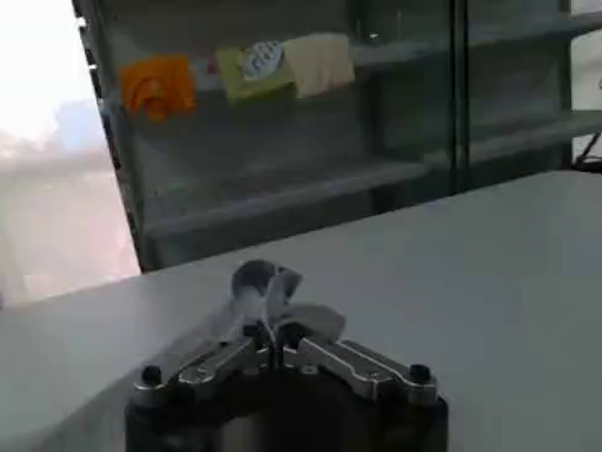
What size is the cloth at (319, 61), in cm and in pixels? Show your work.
Actual size ≈ 15.8 cm
Edge pixels: (313, 34), (327, 91)
Size in pixels = √((327 - 313)² + (91 - 34)²) = 59 px
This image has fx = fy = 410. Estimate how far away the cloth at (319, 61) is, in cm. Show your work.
Depth = focal length × actual size / size in pixels = 410 × 15.8 / 59 = 109.8 cm
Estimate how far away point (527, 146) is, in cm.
136.4
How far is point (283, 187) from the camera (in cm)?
126.3
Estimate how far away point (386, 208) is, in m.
1.58
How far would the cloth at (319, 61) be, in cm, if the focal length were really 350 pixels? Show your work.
Depth = focal length × actual size / size in pixels = 350 × 15.8 / 59 = 93.7 cm
